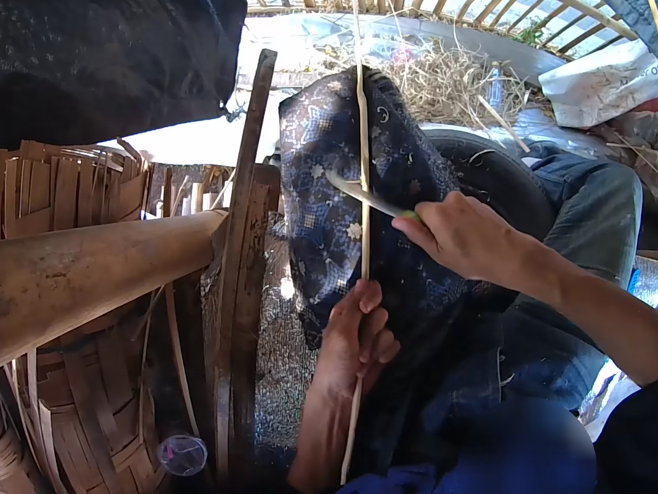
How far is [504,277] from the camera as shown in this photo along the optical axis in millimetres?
257

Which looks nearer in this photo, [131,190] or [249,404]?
[131,190]

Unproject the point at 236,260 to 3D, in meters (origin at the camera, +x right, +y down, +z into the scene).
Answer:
(-0.138, 0.022, 0.464)

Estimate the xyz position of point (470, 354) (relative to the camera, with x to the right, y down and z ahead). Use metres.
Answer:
(0.151, 0.119, 0.307)

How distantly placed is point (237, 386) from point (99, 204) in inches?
14.32

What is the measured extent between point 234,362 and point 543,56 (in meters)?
1.315

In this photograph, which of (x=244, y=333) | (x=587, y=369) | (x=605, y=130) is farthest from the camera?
(x=605, y=130)

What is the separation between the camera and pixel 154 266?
29.0cm

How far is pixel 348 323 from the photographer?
0.286m

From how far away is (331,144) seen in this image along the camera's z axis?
35.2 cm

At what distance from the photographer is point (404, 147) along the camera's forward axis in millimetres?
336

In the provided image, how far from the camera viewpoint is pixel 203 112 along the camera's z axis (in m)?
0.682

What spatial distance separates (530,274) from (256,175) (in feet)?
1.258

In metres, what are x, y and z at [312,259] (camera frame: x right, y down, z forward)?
(-0.019, 0.014, 0.360)

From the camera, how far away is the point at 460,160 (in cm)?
61.5

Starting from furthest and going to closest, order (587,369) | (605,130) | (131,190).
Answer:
1. (605,130)
2. (131,190)
3. (587,369)

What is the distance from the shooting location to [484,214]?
0.914ft

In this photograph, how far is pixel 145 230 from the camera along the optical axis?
0.935 feet

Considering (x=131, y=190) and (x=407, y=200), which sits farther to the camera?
(x=131, y=190)

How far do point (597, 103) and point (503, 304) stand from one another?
91.1cm

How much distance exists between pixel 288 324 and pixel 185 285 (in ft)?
0.648

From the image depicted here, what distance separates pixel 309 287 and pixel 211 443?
45.7 centimetres
